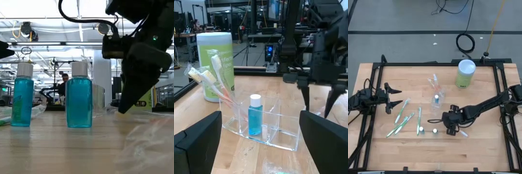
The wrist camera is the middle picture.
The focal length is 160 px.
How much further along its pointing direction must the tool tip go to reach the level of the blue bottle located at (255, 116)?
20.9 cm.

